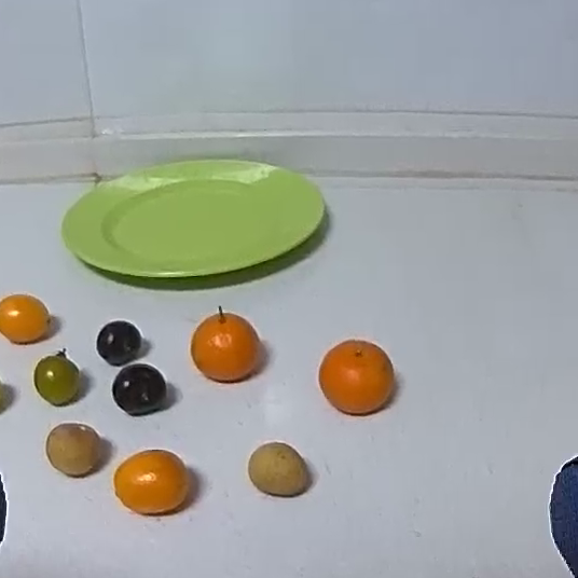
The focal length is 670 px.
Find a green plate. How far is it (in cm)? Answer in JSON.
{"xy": [194, 221], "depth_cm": 57.1}
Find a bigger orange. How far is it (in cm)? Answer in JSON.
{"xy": [356, 377], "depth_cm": 34.7}
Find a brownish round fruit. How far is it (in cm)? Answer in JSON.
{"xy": [72, 450], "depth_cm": 31.3}
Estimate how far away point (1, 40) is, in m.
0.624
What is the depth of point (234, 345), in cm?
37.5
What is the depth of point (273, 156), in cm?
65.5
